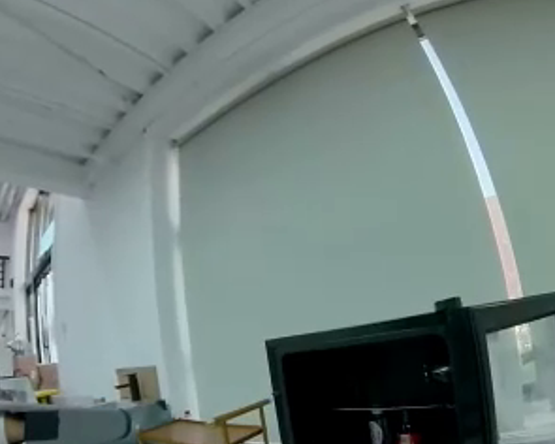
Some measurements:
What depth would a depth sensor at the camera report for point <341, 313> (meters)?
1.20
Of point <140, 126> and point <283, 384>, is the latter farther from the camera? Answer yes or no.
no
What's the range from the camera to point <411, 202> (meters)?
1.17
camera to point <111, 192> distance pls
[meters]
2.40
